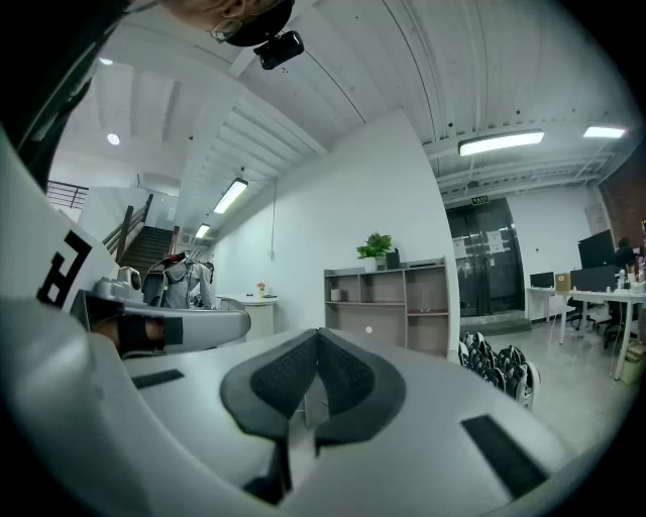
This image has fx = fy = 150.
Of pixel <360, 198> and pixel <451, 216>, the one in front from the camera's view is pixel <360, 198>.
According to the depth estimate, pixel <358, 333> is 1.1 m from the camera.
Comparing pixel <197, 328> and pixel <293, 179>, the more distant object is pixel <293, 179>.
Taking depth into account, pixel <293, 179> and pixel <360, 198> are 1.2 m apart.
